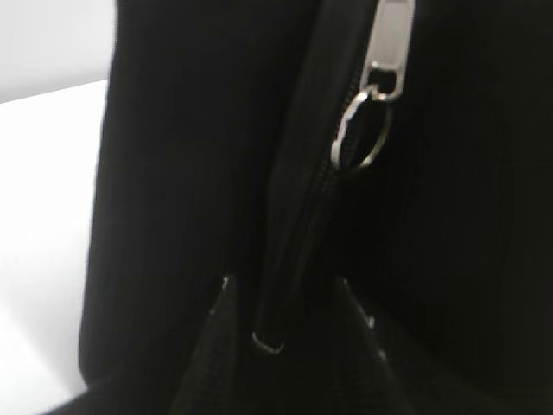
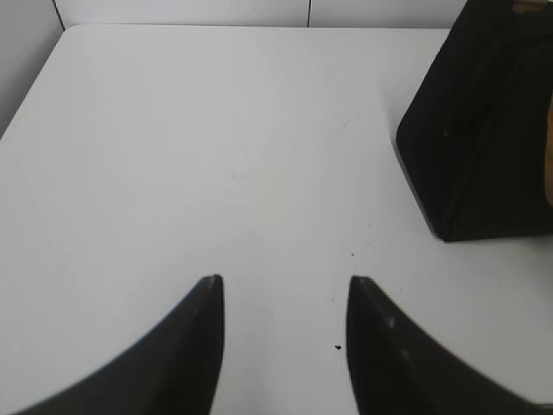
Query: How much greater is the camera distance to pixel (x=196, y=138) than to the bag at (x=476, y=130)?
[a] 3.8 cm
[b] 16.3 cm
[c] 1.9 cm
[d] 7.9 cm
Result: [b] 16.3 cm
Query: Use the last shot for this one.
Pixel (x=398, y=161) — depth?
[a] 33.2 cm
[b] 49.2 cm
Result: [b] 49.2 cm
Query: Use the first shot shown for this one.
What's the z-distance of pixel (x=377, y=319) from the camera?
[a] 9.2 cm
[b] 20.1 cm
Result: [a] 9.2 cm
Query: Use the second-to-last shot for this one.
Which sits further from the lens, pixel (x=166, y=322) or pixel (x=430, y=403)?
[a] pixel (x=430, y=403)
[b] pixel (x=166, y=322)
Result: [b] pixel (x=166, y=322)
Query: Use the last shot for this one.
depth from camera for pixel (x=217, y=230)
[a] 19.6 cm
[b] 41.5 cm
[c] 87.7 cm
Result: [b] 41.5 cm
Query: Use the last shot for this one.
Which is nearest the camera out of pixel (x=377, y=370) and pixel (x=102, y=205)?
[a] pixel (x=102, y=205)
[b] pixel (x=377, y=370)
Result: [b] pixel (x=377, y=370)
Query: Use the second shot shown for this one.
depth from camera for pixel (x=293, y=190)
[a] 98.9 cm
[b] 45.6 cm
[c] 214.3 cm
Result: [b] 45.6 cm
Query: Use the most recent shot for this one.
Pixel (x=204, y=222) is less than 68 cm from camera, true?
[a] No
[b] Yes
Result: [b] Yes
